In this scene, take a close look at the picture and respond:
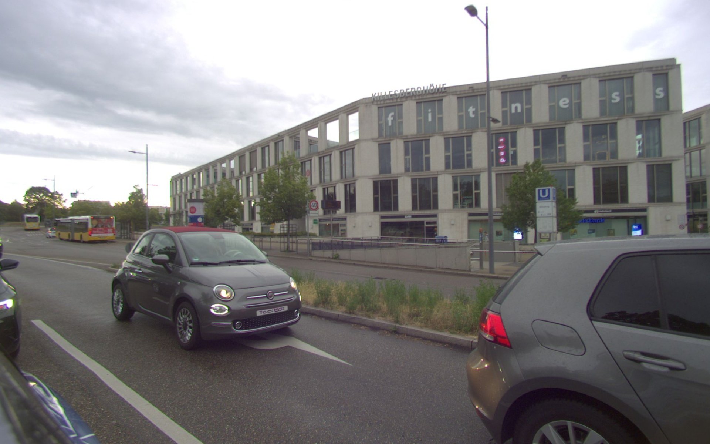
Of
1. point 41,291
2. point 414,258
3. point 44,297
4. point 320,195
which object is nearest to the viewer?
point 44,297

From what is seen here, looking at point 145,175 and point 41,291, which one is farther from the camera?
point 145,175

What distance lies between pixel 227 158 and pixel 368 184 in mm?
38593

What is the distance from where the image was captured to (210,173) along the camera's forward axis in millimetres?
75182

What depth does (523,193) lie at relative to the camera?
84.5ft

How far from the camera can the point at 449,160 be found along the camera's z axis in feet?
125

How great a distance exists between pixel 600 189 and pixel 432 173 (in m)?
15.3

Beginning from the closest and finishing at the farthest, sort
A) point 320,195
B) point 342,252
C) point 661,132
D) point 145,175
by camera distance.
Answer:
1. point 342,252
2. point 661,132
3. point 145,175
4. point 320,195

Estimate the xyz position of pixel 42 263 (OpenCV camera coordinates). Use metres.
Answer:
(-13.82, 1.89, 16.60)

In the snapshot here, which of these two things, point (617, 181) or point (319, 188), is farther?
point (319, 188)

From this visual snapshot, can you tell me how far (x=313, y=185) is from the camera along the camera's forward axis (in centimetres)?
4779

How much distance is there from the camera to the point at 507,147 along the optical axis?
36.6m

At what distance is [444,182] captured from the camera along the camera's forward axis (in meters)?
38.0

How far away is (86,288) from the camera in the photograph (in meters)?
9.35

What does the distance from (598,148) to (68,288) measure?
49.7 meters

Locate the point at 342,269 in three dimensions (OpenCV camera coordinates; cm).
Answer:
(-33, 211, 1643)

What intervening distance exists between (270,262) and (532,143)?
3632cm

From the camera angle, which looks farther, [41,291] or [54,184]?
[54,184]

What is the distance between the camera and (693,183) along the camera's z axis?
47538mm

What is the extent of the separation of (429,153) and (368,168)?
6.70 meters

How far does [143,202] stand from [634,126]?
2062 inches

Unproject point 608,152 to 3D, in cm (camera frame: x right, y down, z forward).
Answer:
(2948, -748, 4197)

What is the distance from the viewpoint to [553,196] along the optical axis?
18384 millimetres
